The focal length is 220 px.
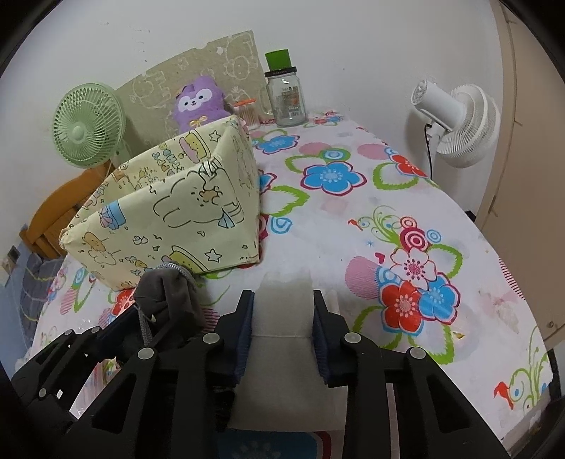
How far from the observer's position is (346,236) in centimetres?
18.6

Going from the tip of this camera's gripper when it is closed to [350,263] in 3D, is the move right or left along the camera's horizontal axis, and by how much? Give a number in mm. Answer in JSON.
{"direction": "right", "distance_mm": 54}

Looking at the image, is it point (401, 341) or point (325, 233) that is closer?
point (401, 341)

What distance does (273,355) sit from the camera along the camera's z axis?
8.8 cm

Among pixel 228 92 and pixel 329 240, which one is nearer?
pixel 329 240

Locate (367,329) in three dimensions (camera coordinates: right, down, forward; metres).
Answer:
(0.057, 0.057, 0.126)

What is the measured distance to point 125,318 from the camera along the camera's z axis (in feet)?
0.344

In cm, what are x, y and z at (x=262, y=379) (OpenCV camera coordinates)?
(-0.8, 6.2, 8.5)

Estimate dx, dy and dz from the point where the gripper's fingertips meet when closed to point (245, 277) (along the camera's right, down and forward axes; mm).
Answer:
(-31, -7, 50)

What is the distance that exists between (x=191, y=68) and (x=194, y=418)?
2.183 ft

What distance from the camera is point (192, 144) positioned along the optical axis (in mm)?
234

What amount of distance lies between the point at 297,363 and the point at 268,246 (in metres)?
0.124

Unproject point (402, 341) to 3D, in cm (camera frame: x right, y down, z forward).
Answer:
(7.8, 6.4, 11.3)

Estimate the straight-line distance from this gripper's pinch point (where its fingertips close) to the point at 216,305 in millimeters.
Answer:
65

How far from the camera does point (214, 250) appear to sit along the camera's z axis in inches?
6.47

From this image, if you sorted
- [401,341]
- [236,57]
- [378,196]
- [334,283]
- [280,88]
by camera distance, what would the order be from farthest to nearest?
[236,57], [280,88], [378,196], [334,283], [401,341]

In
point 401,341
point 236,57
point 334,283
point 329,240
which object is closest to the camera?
point 401,341

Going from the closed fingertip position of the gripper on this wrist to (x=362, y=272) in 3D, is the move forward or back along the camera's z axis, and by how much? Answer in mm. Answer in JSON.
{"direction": "forward", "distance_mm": 28}

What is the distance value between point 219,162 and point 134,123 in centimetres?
61.9

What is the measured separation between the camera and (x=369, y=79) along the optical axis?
0.472 m

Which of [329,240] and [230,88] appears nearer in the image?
[329,240]

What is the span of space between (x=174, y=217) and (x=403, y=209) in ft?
0.672

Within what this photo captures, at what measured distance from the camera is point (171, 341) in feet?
0.322

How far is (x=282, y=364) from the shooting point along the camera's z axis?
3.39 inches

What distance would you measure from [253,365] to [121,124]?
0.517 meters

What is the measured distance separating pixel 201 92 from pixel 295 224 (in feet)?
1.475

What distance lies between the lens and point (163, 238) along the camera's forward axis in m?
0.150
